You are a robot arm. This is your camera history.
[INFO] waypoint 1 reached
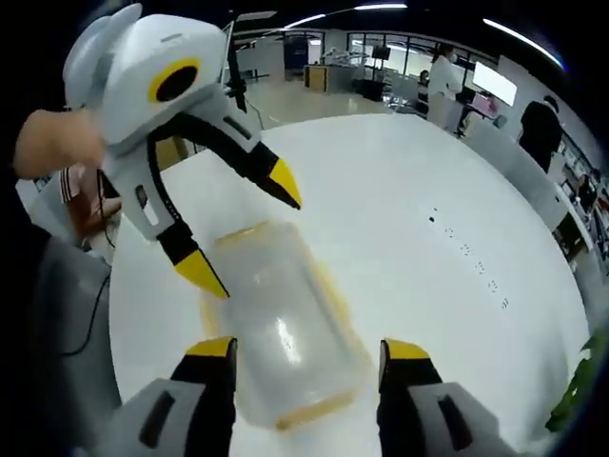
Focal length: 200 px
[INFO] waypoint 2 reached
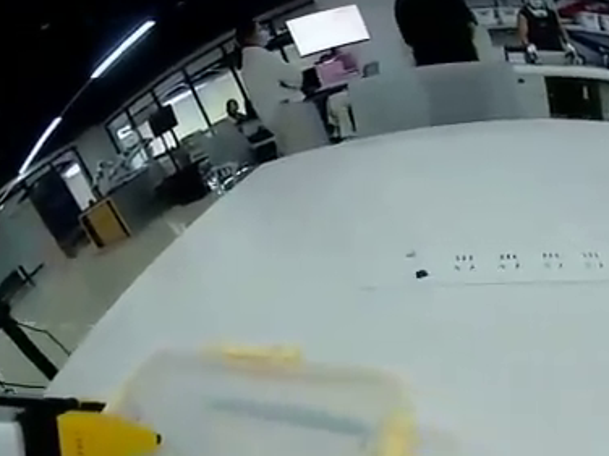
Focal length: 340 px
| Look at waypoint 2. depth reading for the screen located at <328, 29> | 244.2 centimeters |
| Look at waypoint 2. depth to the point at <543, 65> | 206.4 centimeters |
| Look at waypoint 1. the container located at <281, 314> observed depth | 22.3 centimeters |
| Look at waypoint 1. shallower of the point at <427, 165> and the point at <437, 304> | the point at <437, 304> |
